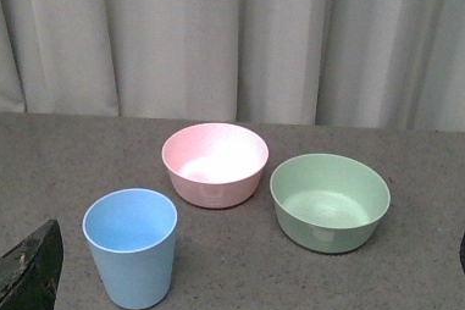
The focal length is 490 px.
Of the blue cup at column 128, row 227 and the green bowl at column 331, row 200, the one in front from the camera's view is the blue cup.
At full length, the blue cup at column 128, row 227 measures close to 4 inches.
